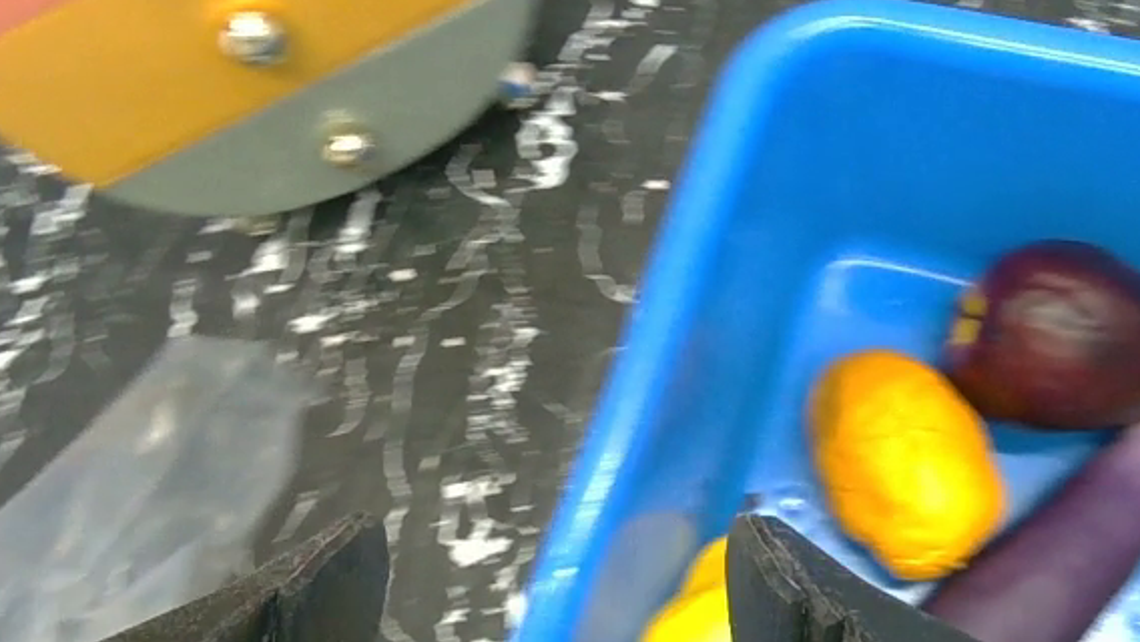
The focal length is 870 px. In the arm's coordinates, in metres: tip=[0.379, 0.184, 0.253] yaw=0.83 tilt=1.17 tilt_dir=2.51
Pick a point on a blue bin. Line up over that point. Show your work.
Blue bin: at (928, 135)
Where the gripper would land: (690, 606)
Offset right in the picture ≈ 0.095 m
Offset up in the picture ≈ 0.161 m
Picture right, in the arm's axes = (cos(yaw), sin(yaw)) = (cos(0.83), sin(0.83)) = (0.675, 0.738)
Picture up, in the arm's axes = (-sin(yaw), cos(yaw)) = (-0.738, 0.675)
Move = offset right × picture right + offset up × picture up = 0.095 × (0.675, 0.738) + 0.161 × (-0.738, 0.675) = (-0.055, 0.179) m
Target = tip + move = (0.379, 0.184) + (-0.055, 0.179) = (0.324, 0.363) m
Length of the move = √((-0.055)² + 0.179²) = 0.187 m
Lined up to begin with (within 0.02 m)? 0.187 ≥ 0.02, so no
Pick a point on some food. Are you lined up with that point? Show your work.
Food: at (1070, 352)
Where the gripper would land: (690, 606)
Offset right in the picture ≈ 0.135 m
Offset up in the picture ≈ 0.082 m
Picture right, in the arm's axes = (cos(yaw), sin(yaw)) = (cos(0.83), sin(0.83)) = (0.675, 0.738)
Picture up, in the arm's axes = (-sin(yaw), cos(yaw)) = (-0.738, 0.675)
Move = offset right × picture right + offset up × picture up = 0.135 × (0.675, 0.738) + 0.082 × (-0.738, 0.675) = (0.031, 0.155) m
Target = tip + move = (0.379, 0.184) + (0.031, 0.155) = (0.410, 0.339) m
Length of the move = √(0.031² + 0.155²) = 0.158 m
Lined up (within 0.02 m)? 0.158 ≥ 0.02, so no
